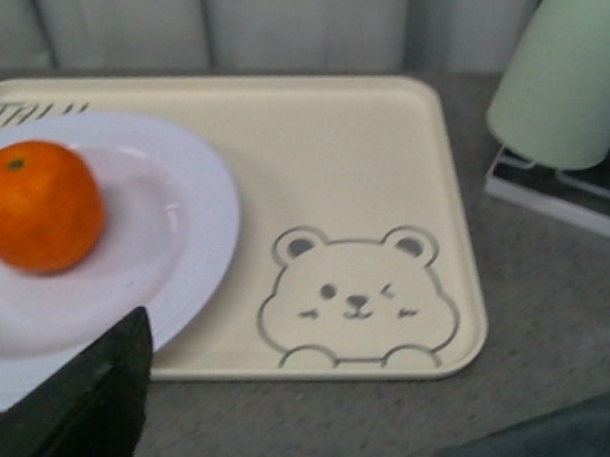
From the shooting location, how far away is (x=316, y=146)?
463 mm

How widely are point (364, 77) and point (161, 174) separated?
7.66 inches

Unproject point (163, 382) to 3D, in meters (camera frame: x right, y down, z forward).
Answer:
(-0.075, 0.082, 0.334)

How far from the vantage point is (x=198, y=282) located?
339 mm

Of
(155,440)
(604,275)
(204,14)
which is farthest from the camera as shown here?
(204,14)

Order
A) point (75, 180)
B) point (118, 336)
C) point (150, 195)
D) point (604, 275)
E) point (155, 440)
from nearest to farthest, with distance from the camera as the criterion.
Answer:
point (118, 336)
point (155, 440)
point (75, 180)
point (604, 275)
point (150, 195)

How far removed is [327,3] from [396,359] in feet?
0.974

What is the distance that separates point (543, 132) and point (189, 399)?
25.1 cm

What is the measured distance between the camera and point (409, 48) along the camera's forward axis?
1.784 ft

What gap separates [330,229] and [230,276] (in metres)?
0.073

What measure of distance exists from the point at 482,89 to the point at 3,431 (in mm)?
499

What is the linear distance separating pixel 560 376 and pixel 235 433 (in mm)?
175

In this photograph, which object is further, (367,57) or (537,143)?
(367,57)

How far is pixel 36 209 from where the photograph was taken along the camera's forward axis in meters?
0.330

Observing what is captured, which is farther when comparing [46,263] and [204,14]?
[204,14]

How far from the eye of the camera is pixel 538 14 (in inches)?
13.22

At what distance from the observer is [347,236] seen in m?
0.398

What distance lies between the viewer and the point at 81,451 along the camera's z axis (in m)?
0.080

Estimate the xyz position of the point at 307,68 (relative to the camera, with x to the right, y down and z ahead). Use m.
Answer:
(0.002, -0.143, 0.536)

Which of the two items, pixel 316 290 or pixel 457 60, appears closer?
pixel 316 290

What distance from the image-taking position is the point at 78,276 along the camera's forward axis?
14.90 inches

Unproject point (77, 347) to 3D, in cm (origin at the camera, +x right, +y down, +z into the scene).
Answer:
(-12.5, 6.5, 34.3)

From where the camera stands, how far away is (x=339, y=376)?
1.061ft
